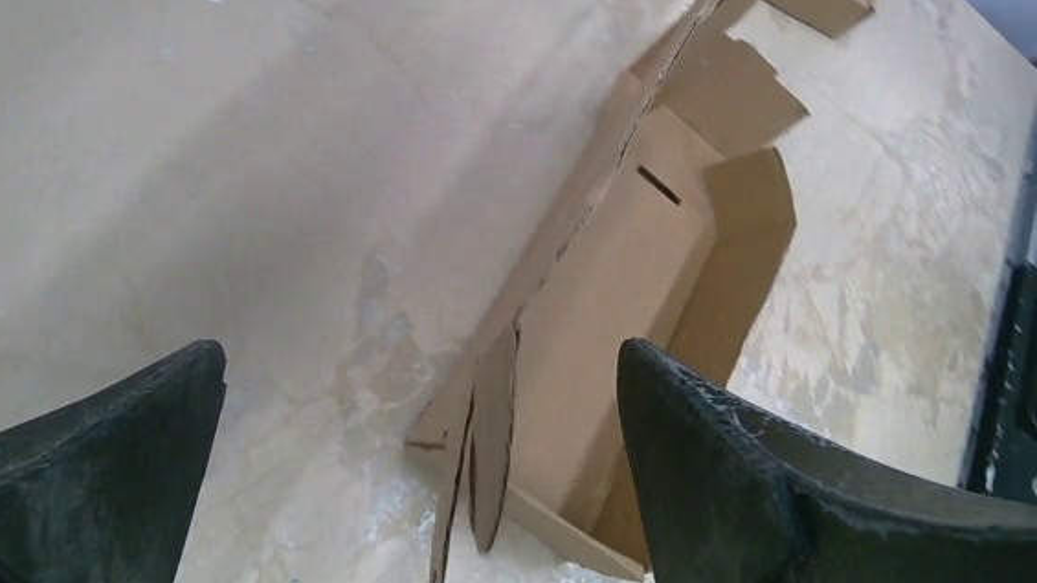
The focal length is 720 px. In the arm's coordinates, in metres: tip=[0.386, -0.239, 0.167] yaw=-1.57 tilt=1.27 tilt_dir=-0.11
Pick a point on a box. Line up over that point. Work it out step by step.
Box: at (676, 255)
Where the gripper would land: (302, 450)
Offset right in the image: about 0.188 m
Offset up in the image: about 0.109 m
Image right, in the arm's axes = (cos(yaw), sin(yaw)) = (cos(-1.57), sin(-1.57)) = (0.001, -1.000)
Image up, in the arm's axes = (-sin(yaw), cos(yaw)) = (1.000, 0.001)
Move = offset right * image right + offset up * image up = 0.188 * (0.001, -1.000) + 0.109 * (1.000, 0.001) = (0.109, -0.188) m
Target = tip + move = (0.386, -0.239) + (0.109, -0.188) = (0.495, -0.427) m
Distance to move = sqrt(0.109^2 + (-0.188)^2) = 0.217 m
Lined up before the move (within 0.02 m)? 0.217 >= 0.02, so no
